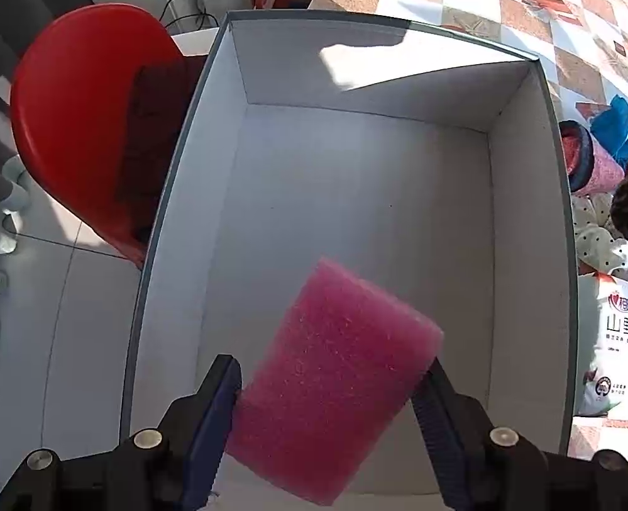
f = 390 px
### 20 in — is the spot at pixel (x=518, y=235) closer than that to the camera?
yes

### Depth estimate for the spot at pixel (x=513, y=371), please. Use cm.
20.7 cm

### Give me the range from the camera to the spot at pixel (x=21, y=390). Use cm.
76.8 cm

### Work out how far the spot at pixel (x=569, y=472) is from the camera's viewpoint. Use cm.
6.2 cm

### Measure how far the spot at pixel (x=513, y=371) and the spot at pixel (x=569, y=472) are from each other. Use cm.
16.1 cm

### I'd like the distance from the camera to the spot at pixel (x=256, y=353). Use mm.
244 mm

